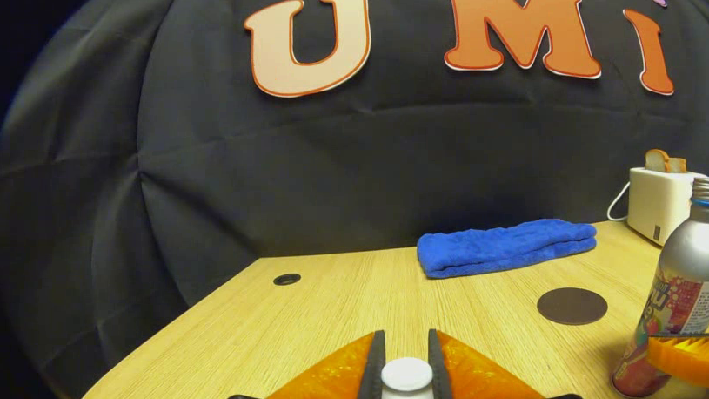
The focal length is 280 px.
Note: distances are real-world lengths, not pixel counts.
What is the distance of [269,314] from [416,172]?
0.41 m

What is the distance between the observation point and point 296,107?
22.19 inches

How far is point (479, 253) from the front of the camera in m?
0.46

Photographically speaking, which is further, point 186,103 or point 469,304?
point 186,103

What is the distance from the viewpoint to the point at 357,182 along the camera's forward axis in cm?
59.4

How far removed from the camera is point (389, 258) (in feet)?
1.95

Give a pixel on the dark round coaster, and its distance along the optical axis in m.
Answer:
(572, 306), 0.245 m

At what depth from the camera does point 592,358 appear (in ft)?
0.49

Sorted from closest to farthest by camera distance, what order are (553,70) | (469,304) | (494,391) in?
(494,391)
(469,304)
(553,70)

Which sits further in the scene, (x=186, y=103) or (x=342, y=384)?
(x=186, y=103)

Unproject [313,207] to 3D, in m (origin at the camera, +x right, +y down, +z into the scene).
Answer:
(-0.094, 0.020, 0.631)

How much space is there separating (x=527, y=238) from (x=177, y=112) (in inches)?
33.92

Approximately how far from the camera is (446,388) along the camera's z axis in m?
0.08

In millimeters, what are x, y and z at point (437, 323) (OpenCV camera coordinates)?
(99, 176, 304)

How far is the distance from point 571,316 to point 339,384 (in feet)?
1.00

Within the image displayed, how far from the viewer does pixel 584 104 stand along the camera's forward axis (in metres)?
0.40

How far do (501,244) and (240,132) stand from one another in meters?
0.62

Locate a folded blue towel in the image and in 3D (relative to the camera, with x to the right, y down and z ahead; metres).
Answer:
(504,246), at (0.278, 0.097, 0.457)

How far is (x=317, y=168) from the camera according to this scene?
599 mm

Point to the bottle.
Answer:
[683, 282]
